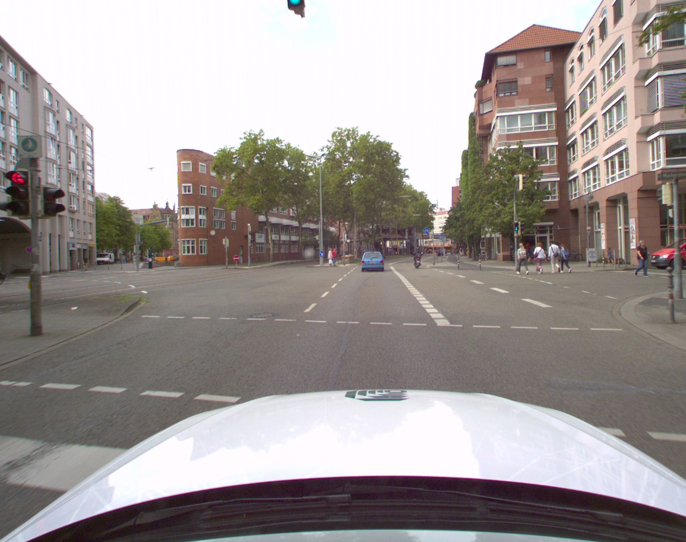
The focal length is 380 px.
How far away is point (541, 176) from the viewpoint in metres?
35.6

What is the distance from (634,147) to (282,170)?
38604 millimetres

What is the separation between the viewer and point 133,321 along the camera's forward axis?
345 inches

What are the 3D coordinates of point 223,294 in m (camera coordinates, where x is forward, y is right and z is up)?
(13.60, -4.10, -0.79)

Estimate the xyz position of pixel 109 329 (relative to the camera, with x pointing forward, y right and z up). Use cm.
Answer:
(790, -455, -112)

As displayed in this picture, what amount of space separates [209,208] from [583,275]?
55.7 m

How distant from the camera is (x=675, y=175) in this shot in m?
9.31

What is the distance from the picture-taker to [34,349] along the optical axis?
6.48 metres

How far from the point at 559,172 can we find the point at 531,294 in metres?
30.5

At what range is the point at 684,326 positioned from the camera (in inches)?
249

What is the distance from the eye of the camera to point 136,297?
1228 cm

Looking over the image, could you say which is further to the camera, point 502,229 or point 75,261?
point 75,261

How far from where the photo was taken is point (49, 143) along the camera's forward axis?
753 centimetres

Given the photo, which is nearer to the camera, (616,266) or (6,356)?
(6,356)

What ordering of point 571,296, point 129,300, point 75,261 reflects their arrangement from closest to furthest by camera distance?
point 571,296 → point 129,300 → point 75,261

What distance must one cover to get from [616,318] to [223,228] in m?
63.3

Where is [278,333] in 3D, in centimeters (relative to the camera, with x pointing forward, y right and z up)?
(704, -115, -110)

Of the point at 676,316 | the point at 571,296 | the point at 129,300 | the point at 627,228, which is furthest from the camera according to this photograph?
the point at 627,228

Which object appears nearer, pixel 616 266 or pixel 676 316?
pixel 676 316

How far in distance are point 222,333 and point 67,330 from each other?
129 inches

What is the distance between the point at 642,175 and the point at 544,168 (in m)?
14.4

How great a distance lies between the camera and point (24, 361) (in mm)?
5843

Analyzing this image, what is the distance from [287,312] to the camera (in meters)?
9.33
